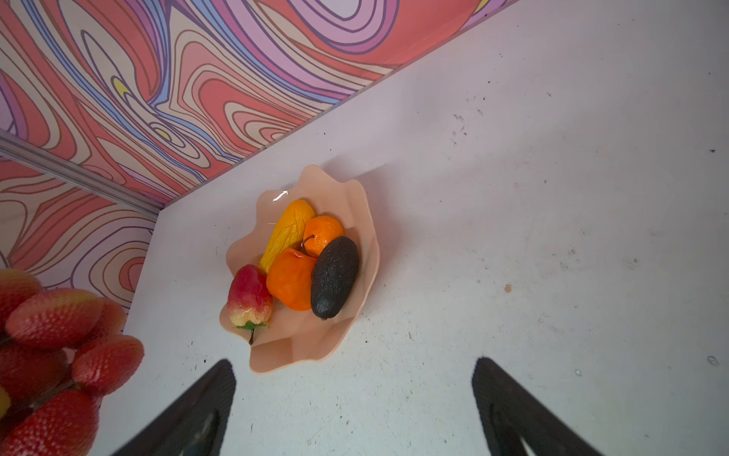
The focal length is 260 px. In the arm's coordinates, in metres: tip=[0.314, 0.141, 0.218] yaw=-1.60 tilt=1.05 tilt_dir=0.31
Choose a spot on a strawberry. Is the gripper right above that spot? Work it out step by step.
Strawberry: at (59, 429)
Where the gripper would land: (453, 372)
Offset right in the picture ≈ -0.143 m
Offset up in the picture ≈ -0.022 m
Picture right, in the arm's axes = (cos(yaw), sin(yaw)) = (cos(-1.60), sin(-1.60)) = (-0.029, -1.000)
Picture up, in the arm's axes = (-sin(yaw), cos(yaw)) = (1.000, -0.029)
Move = offset right × picture right + offset up × picture up = -0.143 × (-0.029, -1.000) + (-0.022) × (1.000, -0.029) = (-0.018, 0.144) m
New position = tip + move = (0.314, 0.141) + (-0.018, 0.144) = (0.296, 0.285) m
Length of the move = √((-0.018)² + 0.144²) = 0.145 m
Lined up (within 0.02 m)? 0.145 ≥ 0.02, so no
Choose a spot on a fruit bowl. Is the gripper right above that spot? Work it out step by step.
Fruit bowl: at (300, 338)
Where the gripper would land: (453, 372)
Offset right in the picture ≈ -0.174 m
Offset up in the picture ≈ 0.038 m
Picture right, in the arm's axes = (cos(yaw), sin(yaw)) = (cos(-1.60), sin(-1.60)) = (-0.029, -1.000)
Picture up, in the arm's axes = (-sin(yaw), cos(yaw)) = (1.000, -0.029)
Move = offset right × picture right + offset up × picture up = -0.174 × (-0.029, -1.000) + 0.038 × (1.000, -0.029) = (0.043, 0.173) m
New position = tip + move = (0.314, 0.141) + (0.043, 0.173) = (0.357, 0.314) m
Length of the move = √(0.043² + 0.173²) = 0.178 m
Lined up (within 0.02 m)? 0.178 ≥ 0.02, so no
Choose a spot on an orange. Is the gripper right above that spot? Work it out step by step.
Orange: at (292, 268)
Where the gripper would land: (453, 372)
Offset right in the picture ≈ -0.159 m
Offset up in the picture ≈ 0.108 m
Picture right, in the arm's axes = (cos(yaw), sin(yaw)) = (cos(-1.60), sin(-1.60)) = (-0.029, -1.000)
Picture up, in the arm's axes = (-sin(yaw), cos(yaw)) = (1.000, -0.029)
Move = offset right × picture right + offset up × picture up = -0.159 × (-0.029, -1.000) + 0.108 × (1.000, -0.029) = (0.113, 0.156) m
New position = tip + move = (0.314, 0.141) + (0.113, 0.156) = (0.427, 0.297) m
Length of the move = √(0.113² + 0.156²) = 0.193 m
Lined up (within 0.02 m)? 0.193 ≥ 0.02, so no
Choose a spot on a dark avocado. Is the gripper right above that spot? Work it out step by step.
Dark avocado: at (338, 263)
Where the gripper would land: (453, 372)
Offset right in the picture ≈ -0.098 m
Offset up in the picture ≈ 0.105 m
Picture right, in the arm's axes = (cos(yaw), sin(yaw)) = (cos(-1.60), sin(-1.60)) = (-0.029, -1.000)
Picture up, in the arm's axes = (-sin(yaw), cos(yaw)) = (1.000, -0.029)
Move = offset right × picture right + offset up × picture up = -0.098 × (-0.029, -1.000) + 0.105 × (1.000, -0.029) = (0.108, 0.095) m
New position = tip + move = (0.314, 0.141) + (0.108, 0.095) = (0.422, 0.236) m
Length of the move = √(0.108² + 0.095²) = 0.144 m
Lined up (within 0.02 m)? 0.144 ≥ 0.02, so no
